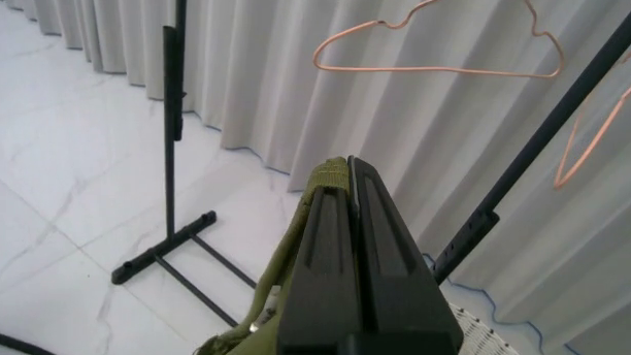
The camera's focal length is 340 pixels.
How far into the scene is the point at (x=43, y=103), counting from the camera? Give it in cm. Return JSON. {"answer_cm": 153}
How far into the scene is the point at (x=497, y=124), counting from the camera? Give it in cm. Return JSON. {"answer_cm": 100}
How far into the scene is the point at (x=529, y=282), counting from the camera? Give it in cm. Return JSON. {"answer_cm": 117}
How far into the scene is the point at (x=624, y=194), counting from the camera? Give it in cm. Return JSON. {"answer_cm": 91}
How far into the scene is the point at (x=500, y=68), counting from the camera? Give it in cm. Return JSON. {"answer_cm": 96}
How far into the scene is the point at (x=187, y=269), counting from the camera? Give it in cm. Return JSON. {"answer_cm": 111}
